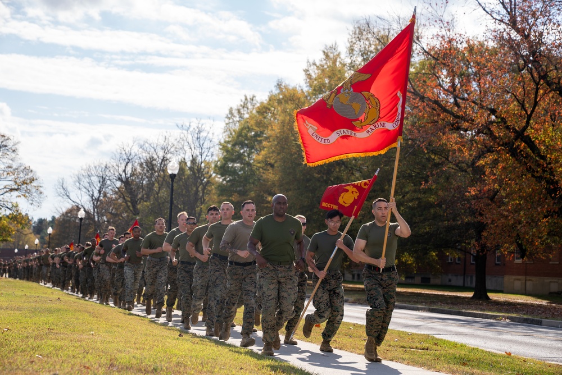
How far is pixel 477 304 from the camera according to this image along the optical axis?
30.9m

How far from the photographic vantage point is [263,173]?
5981 centimetres

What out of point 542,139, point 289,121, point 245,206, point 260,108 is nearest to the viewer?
point 245,206

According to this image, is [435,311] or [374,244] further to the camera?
[435,311]

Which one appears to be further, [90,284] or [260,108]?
[260,108]

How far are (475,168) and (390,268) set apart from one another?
2452 centimetres

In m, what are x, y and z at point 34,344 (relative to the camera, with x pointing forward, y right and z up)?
(7.95, -2.77, -1.77)

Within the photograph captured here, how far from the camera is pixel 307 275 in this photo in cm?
1370

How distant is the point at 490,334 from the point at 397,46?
27.3ft

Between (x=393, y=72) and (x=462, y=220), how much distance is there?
24373 millimetres

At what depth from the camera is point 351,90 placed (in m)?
11.8

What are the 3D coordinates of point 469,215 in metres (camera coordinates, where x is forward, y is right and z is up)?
(33.88, 9.04, -1.33)

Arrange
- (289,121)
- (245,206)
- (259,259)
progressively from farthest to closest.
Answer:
(289,121) > (245,206) > (259,259)

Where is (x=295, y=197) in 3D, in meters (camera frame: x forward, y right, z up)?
(43.78, 0.92, -0.64)

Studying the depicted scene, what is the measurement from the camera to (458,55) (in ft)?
96.9

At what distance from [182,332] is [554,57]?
1792cm

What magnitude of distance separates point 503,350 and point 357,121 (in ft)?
17.8

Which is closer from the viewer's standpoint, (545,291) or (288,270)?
(288,270)

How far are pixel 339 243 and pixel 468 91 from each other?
19.6 meters

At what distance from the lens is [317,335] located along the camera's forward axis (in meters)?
14.2

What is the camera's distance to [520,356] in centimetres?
1223

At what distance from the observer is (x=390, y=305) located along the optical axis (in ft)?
34.2

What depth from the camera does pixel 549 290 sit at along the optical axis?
4816cm
